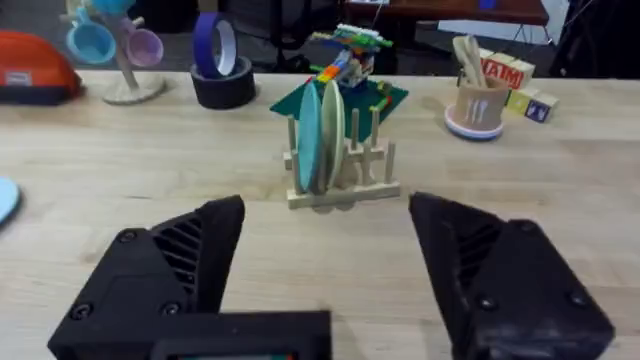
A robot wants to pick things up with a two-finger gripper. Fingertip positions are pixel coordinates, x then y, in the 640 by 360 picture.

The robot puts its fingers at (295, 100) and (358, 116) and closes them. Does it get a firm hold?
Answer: Yes

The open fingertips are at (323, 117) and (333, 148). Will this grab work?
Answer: No

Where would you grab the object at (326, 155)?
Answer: [[301, 130], [355, 132]]

